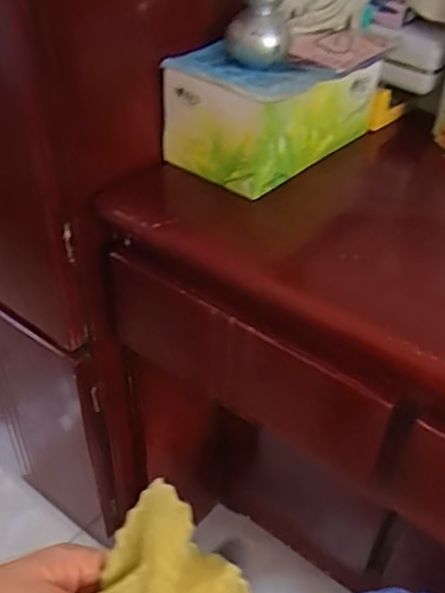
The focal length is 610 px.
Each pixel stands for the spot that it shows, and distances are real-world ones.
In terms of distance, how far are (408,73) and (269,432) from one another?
0.554m

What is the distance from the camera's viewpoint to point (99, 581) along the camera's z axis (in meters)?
0.368

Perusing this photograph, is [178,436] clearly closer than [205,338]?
No

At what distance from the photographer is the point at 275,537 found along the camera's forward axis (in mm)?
1060

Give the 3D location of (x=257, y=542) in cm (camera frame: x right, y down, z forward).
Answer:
(6.1, 43.4, 104.2)

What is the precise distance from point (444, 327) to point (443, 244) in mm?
118

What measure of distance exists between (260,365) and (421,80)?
427 mm

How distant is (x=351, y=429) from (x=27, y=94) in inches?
33.29

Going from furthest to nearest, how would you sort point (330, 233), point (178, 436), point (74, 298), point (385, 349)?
point (178, 436) → point (330, 233) → point (74, 298) → point (385, 349)

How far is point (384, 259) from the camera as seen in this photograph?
2.693 feet

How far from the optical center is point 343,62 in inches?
25.74

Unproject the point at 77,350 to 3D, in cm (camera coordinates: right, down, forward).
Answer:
(-16.9, 6.4, 72.5)

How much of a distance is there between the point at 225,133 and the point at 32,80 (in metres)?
0.661

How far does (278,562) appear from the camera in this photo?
1.046m

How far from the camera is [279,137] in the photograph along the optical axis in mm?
607

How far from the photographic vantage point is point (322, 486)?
1028mm

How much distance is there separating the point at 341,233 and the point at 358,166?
0.090 metres

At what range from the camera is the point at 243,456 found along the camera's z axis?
0.984 meters

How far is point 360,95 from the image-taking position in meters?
0.722

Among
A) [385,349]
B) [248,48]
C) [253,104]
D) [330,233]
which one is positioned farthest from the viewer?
[330,233]

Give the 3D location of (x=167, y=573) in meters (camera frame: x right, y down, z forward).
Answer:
(-0.033, 0.167, 0.358)

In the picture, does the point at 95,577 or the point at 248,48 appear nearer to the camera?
the point at 95,577

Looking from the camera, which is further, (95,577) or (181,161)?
(181,161)
